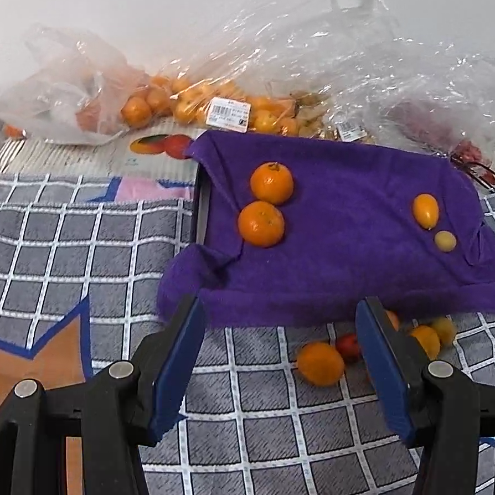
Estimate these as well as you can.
Given the purple cloth at [352, 243] and the large orange at [259, 220], the object that is smaller in reality is the large orange.
Taking the purple cloth at [352, 243] as reference, the large orange at [259, 220] appears on the left side in the photo.
The large orange at [259, 220] lies, in relation to the small red fruit at [346, 343], on the left side of it in the image.
Toward the small red fruit at [346, 343], the purple cloth at [352, 243] must move in the image in this vertical direction: down.
In image terms, the vertical direction the large orange at [259, 220] must move to reach the small red fruit at [346, 343] is down.
